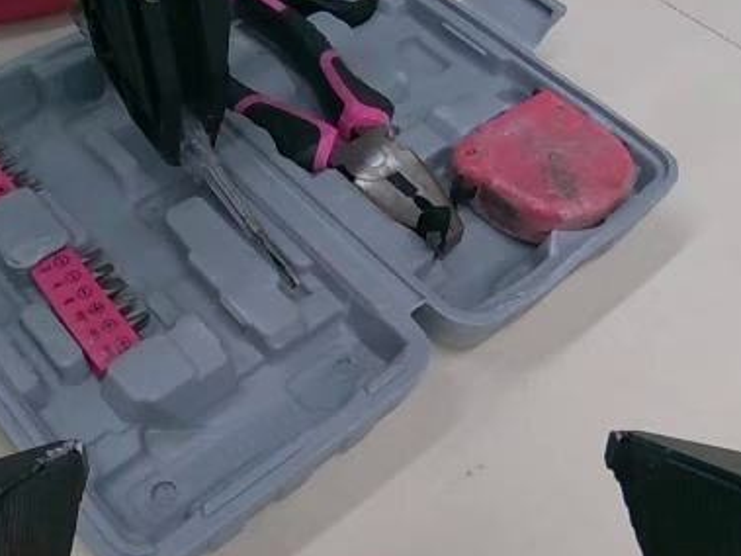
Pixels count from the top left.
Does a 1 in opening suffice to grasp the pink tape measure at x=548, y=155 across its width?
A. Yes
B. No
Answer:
B
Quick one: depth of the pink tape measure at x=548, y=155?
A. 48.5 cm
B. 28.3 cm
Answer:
B
